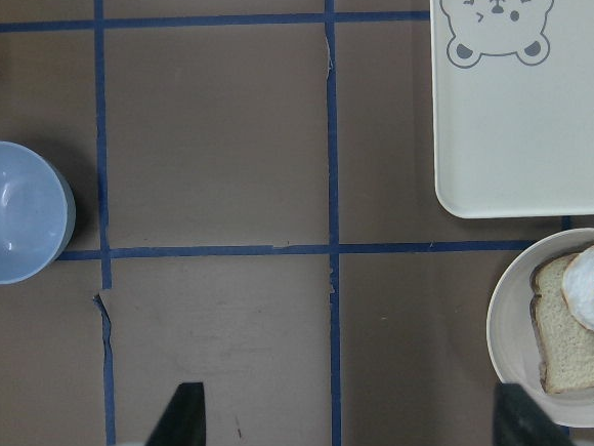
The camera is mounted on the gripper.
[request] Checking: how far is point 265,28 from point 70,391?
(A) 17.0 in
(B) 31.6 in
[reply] (A) 17.0 in
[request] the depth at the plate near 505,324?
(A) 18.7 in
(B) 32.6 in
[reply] (A) 18.7 in
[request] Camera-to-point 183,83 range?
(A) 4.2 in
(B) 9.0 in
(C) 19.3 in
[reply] (C) 19.3 in
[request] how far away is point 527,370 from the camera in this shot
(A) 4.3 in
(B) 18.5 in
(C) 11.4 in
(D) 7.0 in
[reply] (B) 18.5 in
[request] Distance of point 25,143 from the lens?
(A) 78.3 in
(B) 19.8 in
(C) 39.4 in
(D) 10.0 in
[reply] (B) 19.8 in
